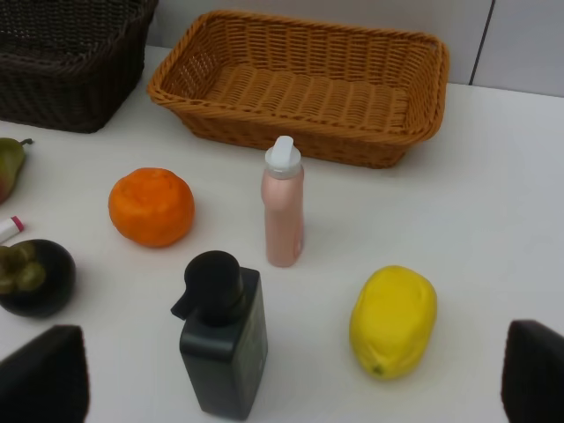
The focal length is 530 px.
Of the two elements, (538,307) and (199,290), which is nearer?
(199,290)

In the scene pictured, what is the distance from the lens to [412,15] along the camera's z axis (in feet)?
2.009

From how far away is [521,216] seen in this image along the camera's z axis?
50.4cm

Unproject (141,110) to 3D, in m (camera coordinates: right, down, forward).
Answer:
(-0.166, -0.123, 0.631)

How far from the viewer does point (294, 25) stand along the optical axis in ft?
2.048

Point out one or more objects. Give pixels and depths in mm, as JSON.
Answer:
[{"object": "orange-tan wicker basket", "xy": [389, 145], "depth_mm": 503}, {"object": "tall dark green pump bottle", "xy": [226, 352], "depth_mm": 304}, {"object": "oval yellow lemon", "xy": [394, 322], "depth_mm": 370}, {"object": "slim pink bottle", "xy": [284, 217], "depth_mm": 421}]

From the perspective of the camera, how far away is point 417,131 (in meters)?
0.487

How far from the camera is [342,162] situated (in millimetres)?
554

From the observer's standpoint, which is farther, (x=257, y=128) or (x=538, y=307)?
(x=257, y=128)

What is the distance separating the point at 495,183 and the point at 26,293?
43.5 cm

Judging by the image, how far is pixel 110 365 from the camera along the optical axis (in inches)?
16.06

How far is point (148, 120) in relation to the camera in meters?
0.618

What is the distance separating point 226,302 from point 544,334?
0.687 ft

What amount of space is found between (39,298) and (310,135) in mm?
276

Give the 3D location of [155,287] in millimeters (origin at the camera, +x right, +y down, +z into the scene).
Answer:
(-108, 62, 456)

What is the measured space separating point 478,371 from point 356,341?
98 mm

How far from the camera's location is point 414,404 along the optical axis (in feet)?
1.254

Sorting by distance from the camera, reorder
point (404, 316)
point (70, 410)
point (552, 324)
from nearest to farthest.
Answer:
point (70, 410) < point (404, 316) < point (552, 324)
